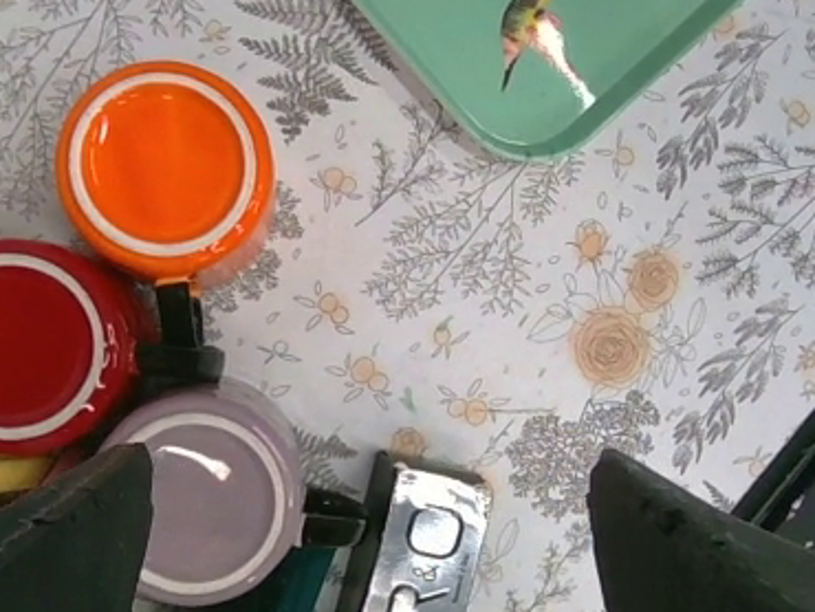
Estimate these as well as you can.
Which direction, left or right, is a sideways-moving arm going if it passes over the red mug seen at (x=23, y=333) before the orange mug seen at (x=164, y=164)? Right.
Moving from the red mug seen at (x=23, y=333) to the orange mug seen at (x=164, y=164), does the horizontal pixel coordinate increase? Yes.
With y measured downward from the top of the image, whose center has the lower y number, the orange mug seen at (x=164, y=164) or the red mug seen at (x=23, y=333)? The orange mug.
